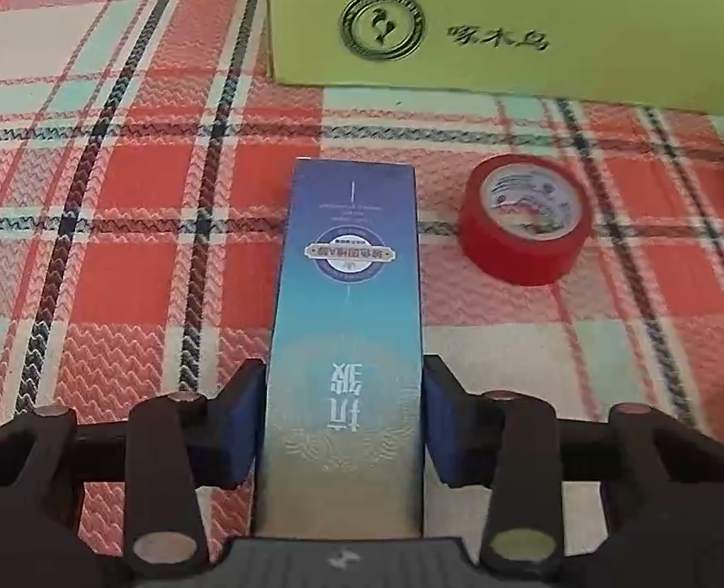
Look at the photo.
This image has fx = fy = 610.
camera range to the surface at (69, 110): 236 millimeters
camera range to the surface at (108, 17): 284 millimeters
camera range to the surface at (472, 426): 109 millimeters
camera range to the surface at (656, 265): 215 millimeters
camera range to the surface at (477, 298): 201 millimeters
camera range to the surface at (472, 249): 206 millimeters
